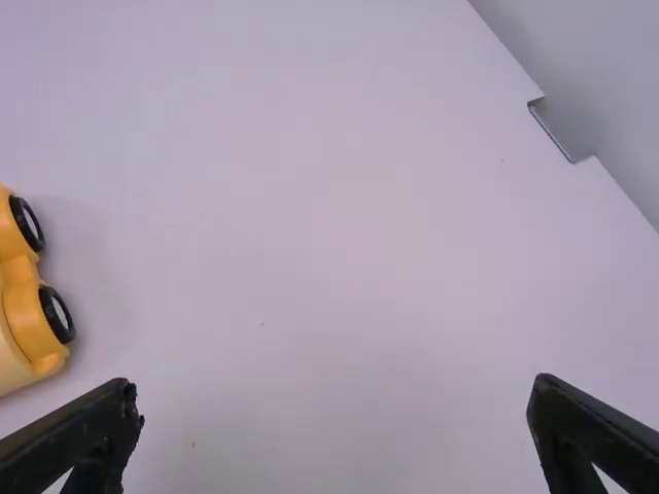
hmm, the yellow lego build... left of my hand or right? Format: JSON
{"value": "left"}
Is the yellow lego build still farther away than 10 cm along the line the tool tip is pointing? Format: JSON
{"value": false}
